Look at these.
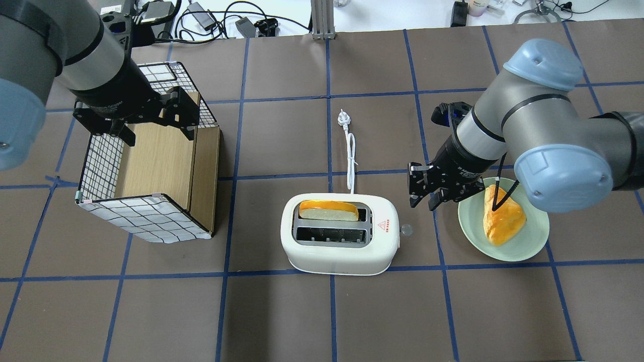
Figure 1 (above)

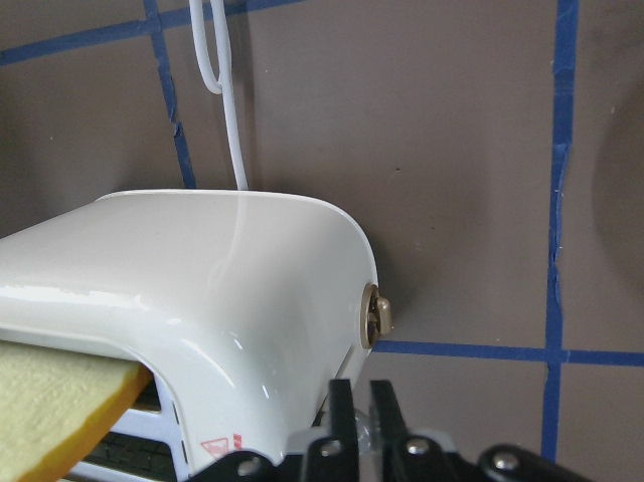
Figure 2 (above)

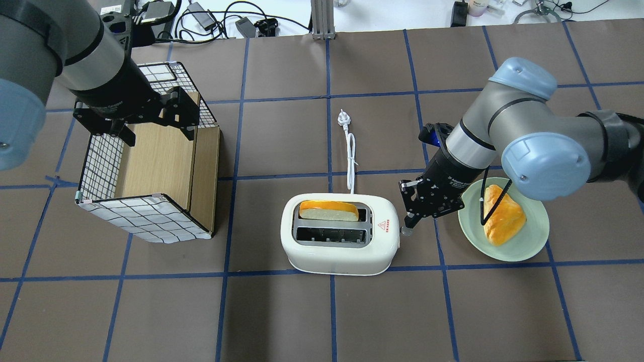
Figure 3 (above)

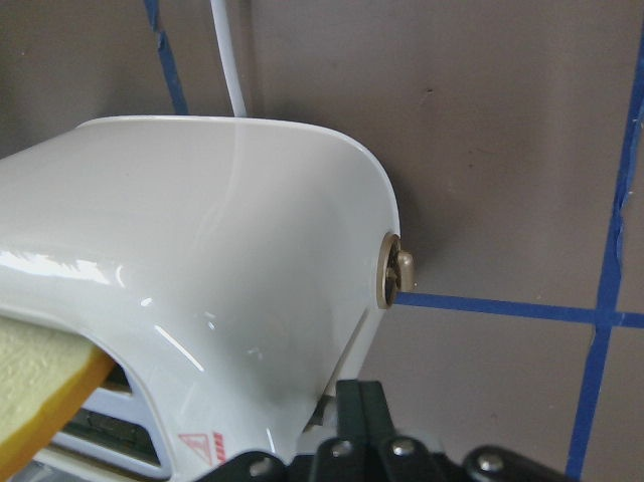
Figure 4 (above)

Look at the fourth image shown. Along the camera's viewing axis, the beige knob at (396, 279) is 23.7 centimetres out.
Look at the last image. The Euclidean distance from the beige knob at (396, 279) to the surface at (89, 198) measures 14.3 centimetres.
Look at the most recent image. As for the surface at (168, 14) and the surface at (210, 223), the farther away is the surface at (168, 14).
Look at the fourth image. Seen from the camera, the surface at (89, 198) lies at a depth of 17.8 centimetres.
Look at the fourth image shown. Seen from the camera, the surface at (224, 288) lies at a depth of 14.5 centimetres.
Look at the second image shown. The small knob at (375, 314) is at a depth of 27.5 centimetres.
